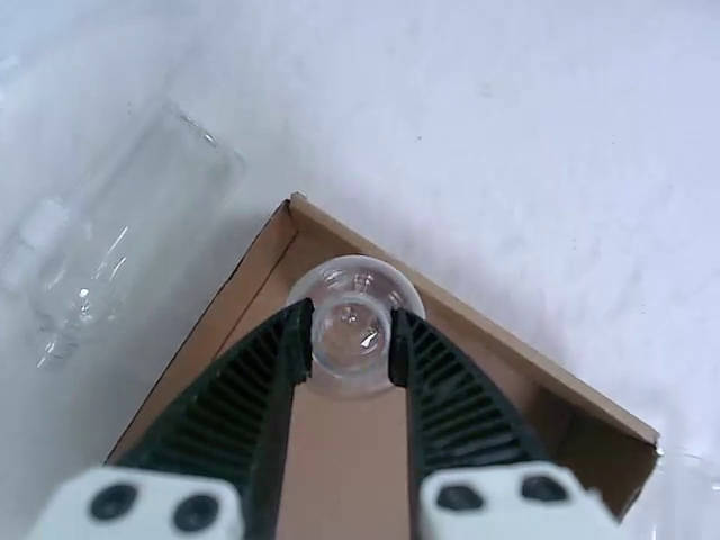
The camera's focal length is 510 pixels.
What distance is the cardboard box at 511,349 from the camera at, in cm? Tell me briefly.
Estimated at 18 centimeters.
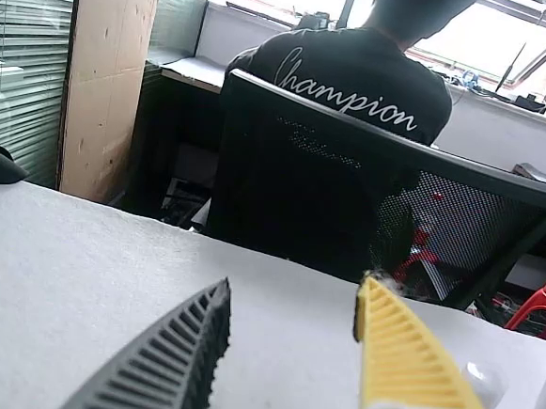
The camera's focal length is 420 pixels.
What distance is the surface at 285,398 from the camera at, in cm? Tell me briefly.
Estimated at 33 centimeters.
